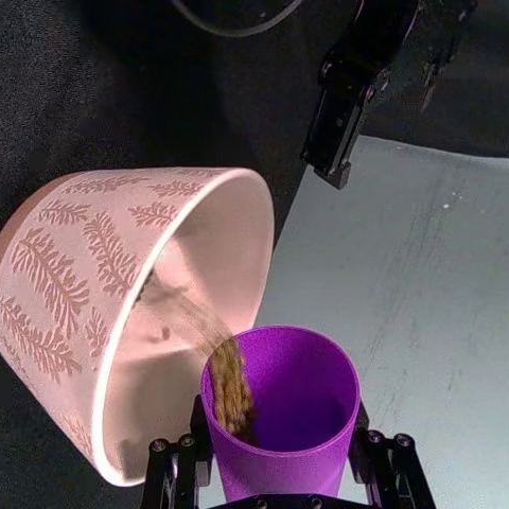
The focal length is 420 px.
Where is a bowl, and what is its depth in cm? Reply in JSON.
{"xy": [70, 287], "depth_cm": 13.0}
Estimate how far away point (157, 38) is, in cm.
20.5
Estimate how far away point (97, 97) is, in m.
0.183
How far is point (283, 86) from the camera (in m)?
0.371
